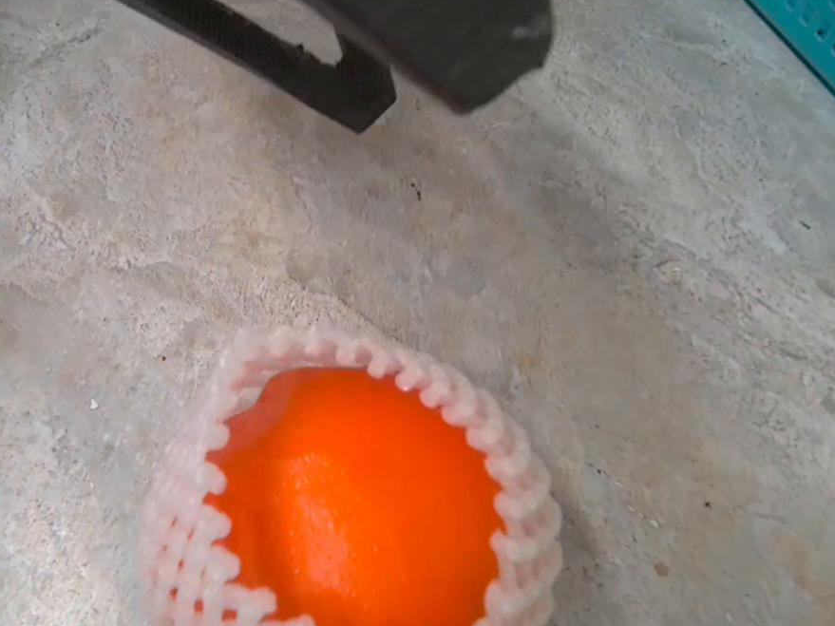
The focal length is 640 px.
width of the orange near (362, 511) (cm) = 5.5
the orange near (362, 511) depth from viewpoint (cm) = 11.8
